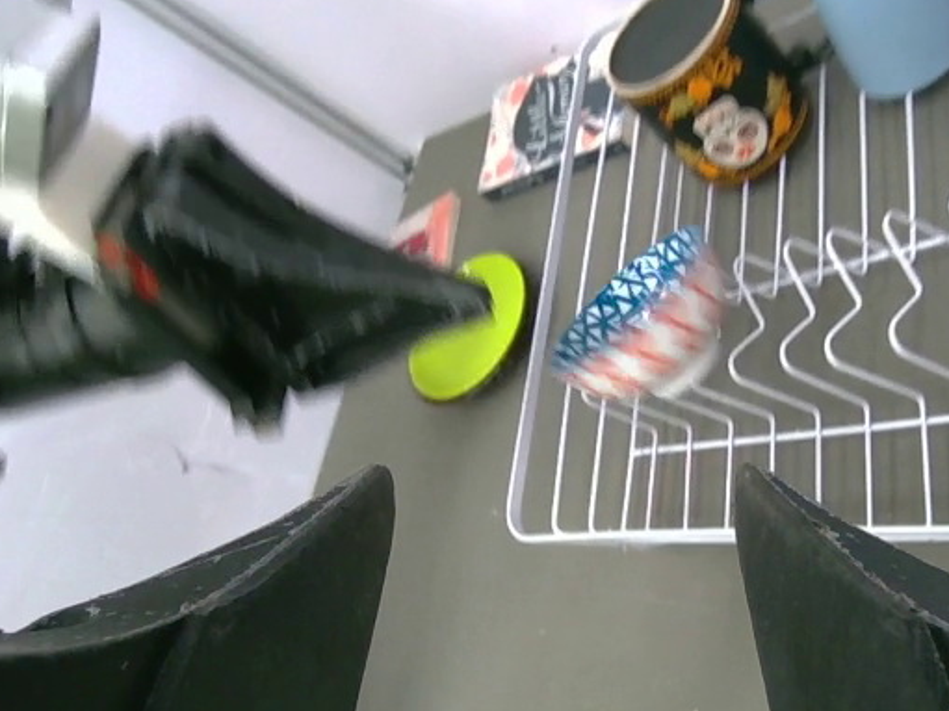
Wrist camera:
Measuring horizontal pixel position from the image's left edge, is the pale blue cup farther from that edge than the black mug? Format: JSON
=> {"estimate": "yes"}
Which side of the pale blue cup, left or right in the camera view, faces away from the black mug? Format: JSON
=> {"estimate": "right"}
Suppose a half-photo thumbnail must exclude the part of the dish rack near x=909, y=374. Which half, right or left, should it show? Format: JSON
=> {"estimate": "left"}
